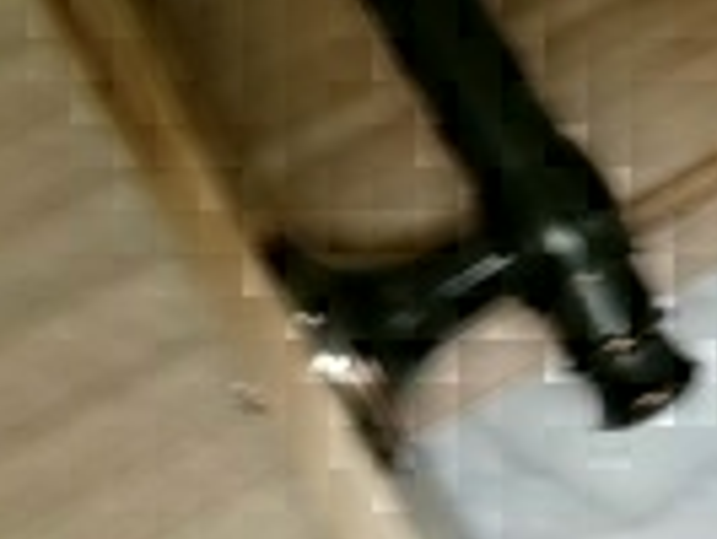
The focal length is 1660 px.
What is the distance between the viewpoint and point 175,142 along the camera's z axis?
30.8cm

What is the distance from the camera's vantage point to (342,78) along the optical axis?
0.398 m

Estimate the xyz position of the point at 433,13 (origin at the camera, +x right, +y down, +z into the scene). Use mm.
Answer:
(15, -52, 335)

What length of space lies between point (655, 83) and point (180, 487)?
0.144 meters

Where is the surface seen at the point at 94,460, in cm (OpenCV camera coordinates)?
(-5.9, 4.3, 40.3)

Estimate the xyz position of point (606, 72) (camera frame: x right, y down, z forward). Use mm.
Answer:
(58, -46, 391)

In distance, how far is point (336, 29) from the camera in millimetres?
399

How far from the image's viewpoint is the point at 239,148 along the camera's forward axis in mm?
399

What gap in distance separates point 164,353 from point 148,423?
0.053 feet

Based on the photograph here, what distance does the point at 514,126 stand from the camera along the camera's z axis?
1.089ft

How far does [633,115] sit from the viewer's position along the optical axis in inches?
15.36

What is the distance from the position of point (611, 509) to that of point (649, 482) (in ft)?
0.036

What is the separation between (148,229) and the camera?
1.322ft

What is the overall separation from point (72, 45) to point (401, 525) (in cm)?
10.5

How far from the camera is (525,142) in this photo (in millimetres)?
331

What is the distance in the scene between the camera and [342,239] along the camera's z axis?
397 millimetres

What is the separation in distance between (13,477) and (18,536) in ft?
0.044
